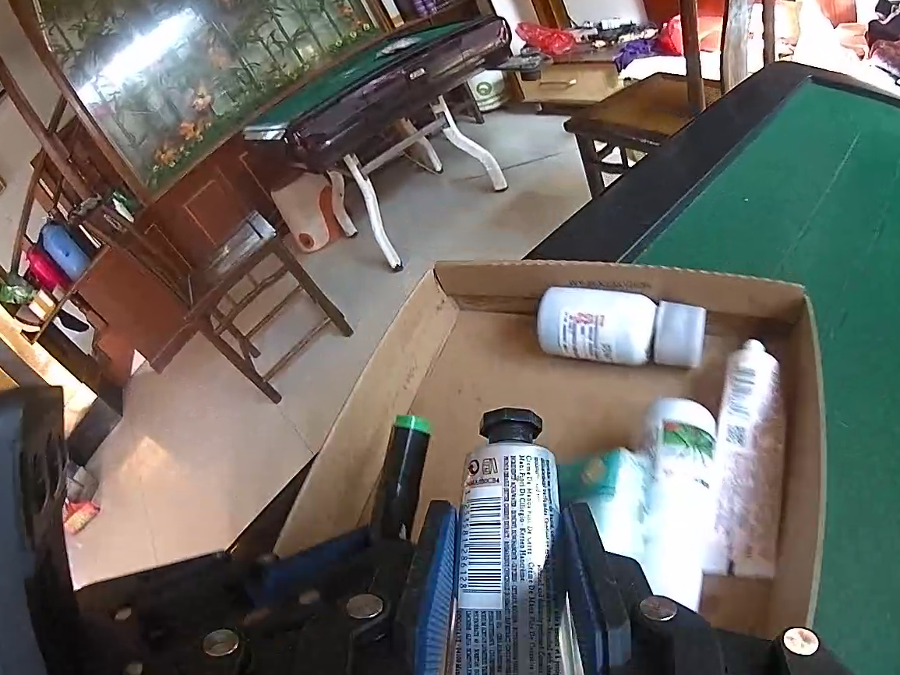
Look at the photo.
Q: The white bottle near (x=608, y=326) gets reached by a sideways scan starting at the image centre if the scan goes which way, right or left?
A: right
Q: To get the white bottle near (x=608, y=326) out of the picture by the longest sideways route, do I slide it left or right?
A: left
